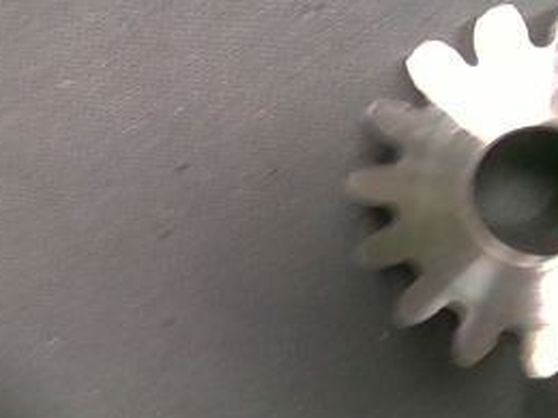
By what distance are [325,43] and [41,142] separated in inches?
1.78

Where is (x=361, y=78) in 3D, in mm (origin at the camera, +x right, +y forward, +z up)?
(11, 121, 18)

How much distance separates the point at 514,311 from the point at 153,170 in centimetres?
5.4

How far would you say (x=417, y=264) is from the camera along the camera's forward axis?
108mm

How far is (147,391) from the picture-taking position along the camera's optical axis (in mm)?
130

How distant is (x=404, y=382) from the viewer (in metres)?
0.126

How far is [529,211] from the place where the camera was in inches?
4.68

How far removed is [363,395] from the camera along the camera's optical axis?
0.416 ft

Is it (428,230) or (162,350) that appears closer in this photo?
(428,230)

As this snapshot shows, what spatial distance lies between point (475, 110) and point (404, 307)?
26 mm

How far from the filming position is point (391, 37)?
0.393 ft

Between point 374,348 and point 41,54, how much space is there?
67mm

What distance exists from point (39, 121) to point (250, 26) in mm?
35

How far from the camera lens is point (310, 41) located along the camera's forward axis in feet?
0.396

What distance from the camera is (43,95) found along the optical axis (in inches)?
4.90

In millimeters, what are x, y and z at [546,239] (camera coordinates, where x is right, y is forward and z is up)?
(34, 114, -4)

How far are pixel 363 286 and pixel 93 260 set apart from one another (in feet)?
0.135

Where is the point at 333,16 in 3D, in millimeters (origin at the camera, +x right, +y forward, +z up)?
(7, 120, 27)

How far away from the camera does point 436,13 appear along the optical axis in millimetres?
119
